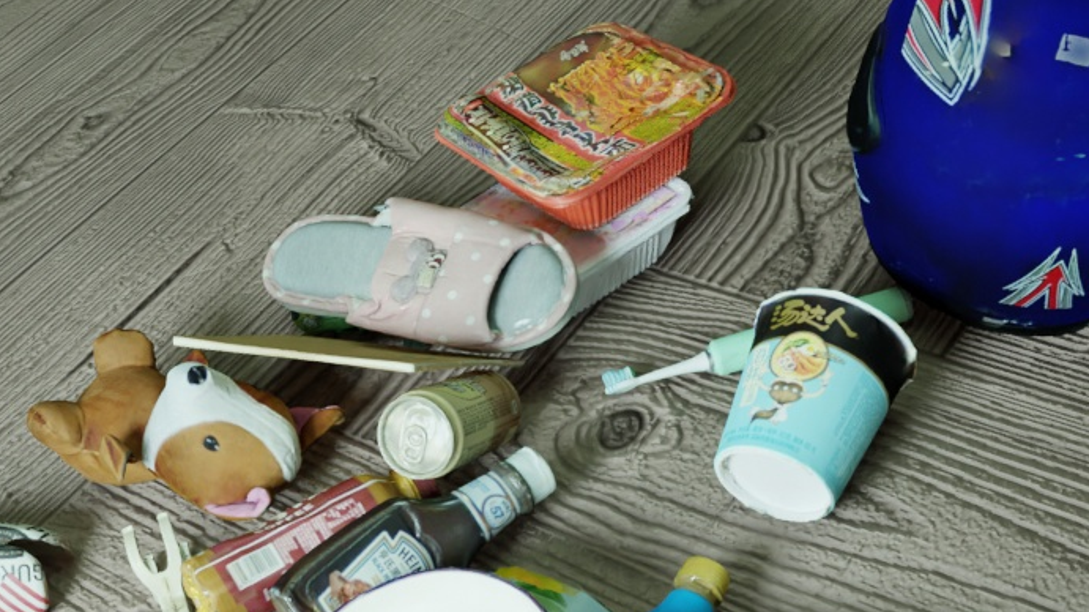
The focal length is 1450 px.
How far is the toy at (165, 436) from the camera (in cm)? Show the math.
Opposite edges: (28, 408), (270, 499)
Real size: about 18.3 cm
Apparent size = sqrt((270 - 28)^2 + (499 - 408)^2) = 259 px
Distance from the camera = focal length * real size / apparent size = 1450 * 18.3 / 259 = 102.5 cm
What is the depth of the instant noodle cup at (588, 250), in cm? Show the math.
Opposite edges: (464, 207), (690, 207)
Real size: about 17.5 cm
Apparent size = 690 - 464 = 226 px
Distance from the camera = focal length * real size / apparent size = 1450 * 17.5 / 226 = 112.3 cm
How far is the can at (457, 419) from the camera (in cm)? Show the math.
Opposite edges: (381, 457), (516, 390)
Real size: about 10.1 cm
Apparent size = sqrt((516 - 381)^2 + (457 - 390)^2) = 151 px
Distance from the camera = focal length * real size / apparent size = 1450 * 10.1 / 151 = 97.0 cm
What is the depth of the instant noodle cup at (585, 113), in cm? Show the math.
Opposite edges: (437, 138), (734, 83)
Real size: about 22.8 cm
Apparent size = sqrt((734 - 437)^2 + (138 - 83)^2) = 302 px
Distance from the camera = focal length * real size / apparent size = 1450 * 22.8 / 302 = 109.5 cm
